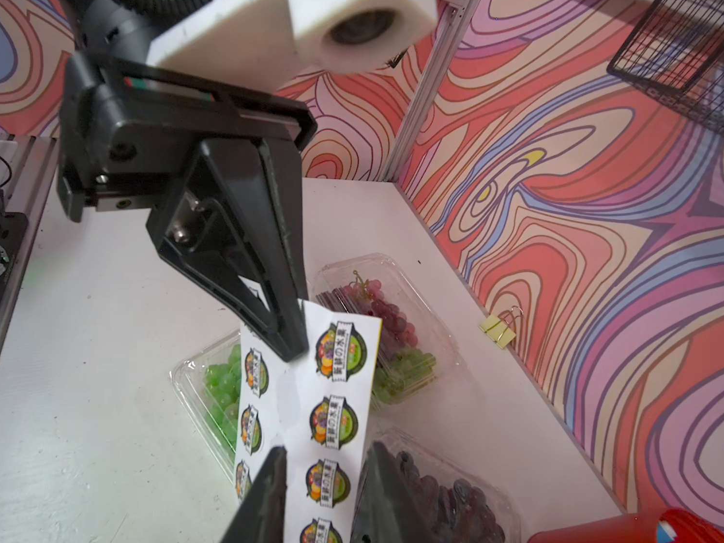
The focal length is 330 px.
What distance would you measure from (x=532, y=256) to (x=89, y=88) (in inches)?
25.41

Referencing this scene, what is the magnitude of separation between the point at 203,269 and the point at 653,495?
0.638 m

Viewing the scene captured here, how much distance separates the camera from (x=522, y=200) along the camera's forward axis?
0.627 metres

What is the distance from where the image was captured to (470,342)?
59.0cm

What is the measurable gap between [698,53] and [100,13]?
1.848ft

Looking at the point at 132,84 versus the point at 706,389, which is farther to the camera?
the point at 706,389

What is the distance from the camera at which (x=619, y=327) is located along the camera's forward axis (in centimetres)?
50.7

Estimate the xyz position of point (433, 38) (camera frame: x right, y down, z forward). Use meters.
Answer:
(0.149, -0.464, 0.721)

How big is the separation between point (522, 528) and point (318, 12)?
0.519m

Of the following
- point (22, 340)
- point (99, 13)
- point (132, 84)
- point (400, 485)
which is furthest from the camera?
point (22, 340)

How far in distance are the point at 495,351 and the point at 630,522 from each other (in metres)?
0.295

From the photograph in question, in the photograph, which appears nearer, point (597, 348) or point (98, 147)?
point (98, 147)

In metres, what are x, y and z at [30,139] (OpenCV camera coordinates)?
(-0.593, -0.220, 0.526)

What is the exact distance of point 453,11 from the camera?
0.694 meters

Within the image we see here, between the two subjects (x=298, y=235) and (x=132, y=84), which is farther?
(x=298, y=235)

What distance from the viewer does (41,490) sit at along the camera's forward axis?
0.261 m

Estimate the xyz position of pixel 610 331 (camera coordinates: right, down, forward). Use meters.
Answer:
(0.361, 0.083, 0.517)

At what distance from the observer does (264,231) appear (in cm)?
12.3

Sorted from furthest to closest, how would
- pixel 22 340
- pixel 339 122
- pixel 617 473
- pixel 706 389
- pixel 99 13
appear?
pixel 339 122
pixel 617 473
pixel 706 389
pixel 22 340
pixel 99 13

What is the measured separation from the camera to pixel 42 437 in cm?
28.4

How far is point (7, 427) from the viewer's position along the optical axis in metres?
0.279

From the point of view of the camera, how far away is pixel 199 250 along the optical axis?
0.144 metres

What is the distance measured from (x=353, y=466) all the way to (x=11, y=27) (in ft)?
2.433
